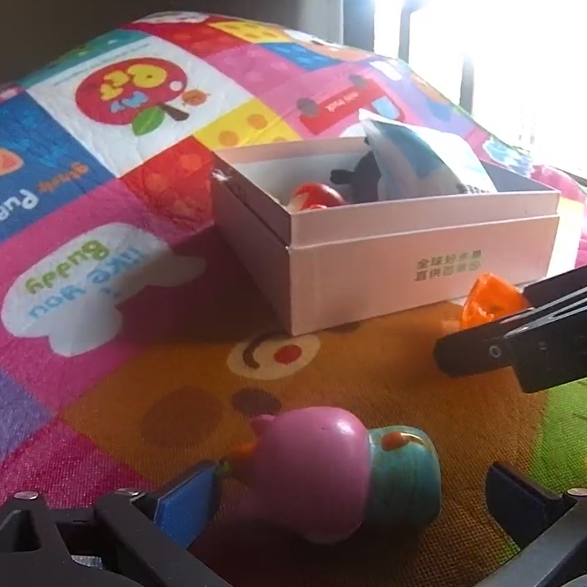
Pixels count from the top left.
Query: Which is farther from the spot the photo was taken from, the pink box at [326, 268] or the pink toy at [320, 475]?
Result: the pink box
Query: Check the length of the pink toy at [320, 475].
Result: about 5.9 cm
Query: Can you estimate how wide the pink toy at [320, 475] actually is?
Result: about 4.0 cm
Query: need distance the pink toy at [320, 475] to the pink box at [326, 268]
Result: about 13.4 cm
